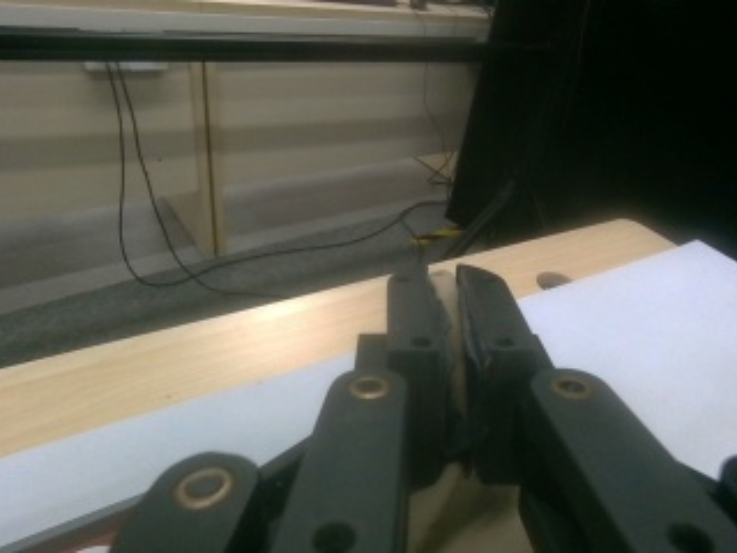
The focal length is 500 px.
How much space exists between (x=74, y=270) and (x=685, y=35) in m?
1.706

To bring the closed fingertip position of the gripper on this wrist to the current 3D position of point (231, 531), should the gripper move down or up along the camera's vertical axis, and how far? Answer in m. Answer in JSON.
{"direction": "down", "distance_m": 0.018}

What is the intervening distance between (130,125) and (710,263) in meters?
1.223

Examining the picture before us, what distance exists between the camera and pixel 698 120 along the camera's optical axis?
1159 millimetres

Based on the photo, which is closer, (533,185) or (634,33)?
(634,33)

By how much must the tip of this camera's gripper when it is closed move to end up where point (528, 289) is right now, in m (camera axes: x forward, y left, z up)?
(0.426, -0.160, -0.006)

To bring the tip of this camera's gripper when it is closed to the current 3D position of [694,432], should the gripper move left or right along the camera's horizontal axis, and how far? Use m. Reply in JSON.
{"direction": "right", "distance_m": 0.238}

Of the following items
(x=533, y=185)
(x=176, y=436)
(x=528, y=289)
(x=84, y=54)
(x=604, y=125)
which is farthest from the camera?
(x=533, y=185)

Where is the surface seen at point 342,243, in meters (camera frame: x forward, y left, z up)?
(1.741, 0.090, 0.116)

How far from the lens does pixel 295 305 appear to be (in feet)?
1.536

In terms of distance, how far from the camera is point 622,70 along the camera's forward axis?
1304 mm

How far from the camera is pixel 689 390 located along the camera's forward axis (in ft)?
1.347

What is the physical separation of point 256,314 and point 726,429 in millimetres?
400

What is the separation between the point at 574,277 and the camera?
570 mm

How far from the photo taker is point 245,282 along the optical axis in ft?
4.922

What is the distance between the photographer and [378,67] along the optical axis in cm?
152.4

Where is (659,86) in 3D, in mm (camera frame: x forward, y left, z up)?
(1232, -745, 486)

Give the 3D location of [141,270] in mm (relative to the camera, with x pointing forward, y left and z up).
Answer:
(1471, 651, 17)

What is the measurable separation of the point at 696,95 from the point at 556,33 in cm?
39.7

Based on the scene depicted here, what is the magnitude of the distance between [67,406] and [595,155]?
1.456m

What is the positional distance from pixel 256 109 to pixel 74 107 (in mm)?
447

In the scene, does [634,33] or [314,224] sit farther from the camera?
[314,224]

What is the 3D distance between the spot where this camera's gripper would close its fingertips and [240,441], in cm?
25.3

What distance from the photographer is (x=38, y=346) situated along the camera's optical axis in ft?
3.967

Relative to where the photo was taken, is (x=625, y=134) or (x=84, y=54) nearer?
(x=84, y=54)

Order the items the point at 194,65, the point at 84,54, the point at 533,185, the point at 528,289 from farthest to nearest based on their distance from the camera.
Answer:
the point at 533,185, the point at 194,65, the point at 84,54, the point at 528,289

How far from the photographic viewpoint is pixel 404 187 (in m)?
2.137
